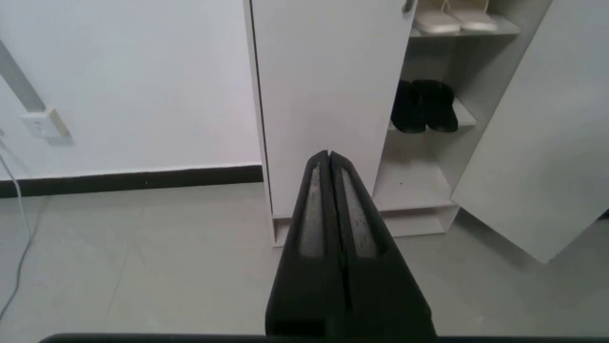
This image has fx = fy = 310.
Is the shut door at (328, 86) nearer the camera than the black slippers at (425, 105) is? Yes
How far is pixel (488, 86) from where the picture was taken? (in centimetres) 65.1
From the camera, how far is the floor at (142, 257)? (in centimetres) 83.3
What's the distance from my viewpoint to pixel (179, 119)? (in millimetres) 838
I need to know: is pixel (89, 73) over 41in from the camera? No
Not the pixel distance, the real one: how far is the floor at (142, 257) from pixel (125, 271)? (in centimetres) 5.0
